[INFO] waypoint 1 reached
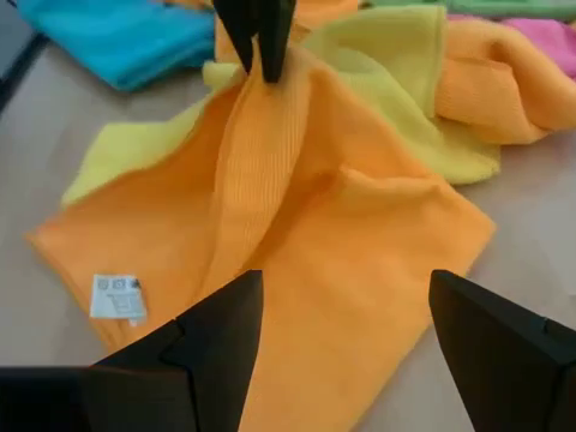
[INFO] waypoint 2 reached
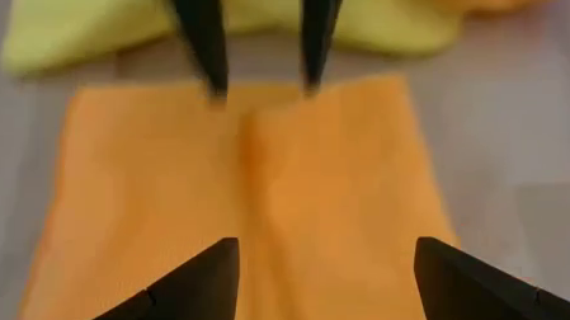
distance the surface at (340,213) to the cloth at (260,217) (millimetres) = 44
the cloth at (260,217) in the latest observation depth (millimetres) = 221
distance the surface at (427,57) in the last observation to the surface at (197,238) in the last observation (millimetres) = 188
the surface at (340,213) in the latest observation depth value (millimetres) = 223
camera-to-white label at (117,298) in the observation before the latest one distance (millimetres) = 205
